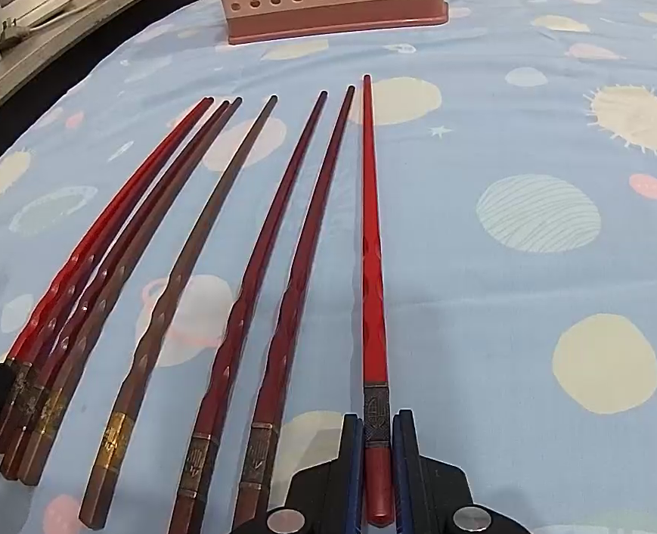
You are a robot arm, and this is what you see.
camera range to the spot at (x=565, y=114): 21 cm
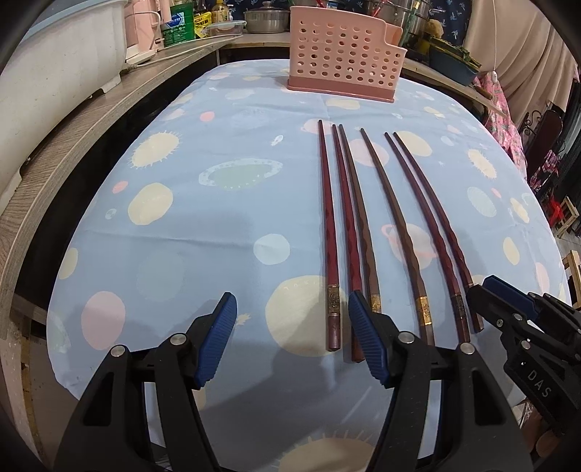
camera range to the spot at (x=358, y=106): 27 cm
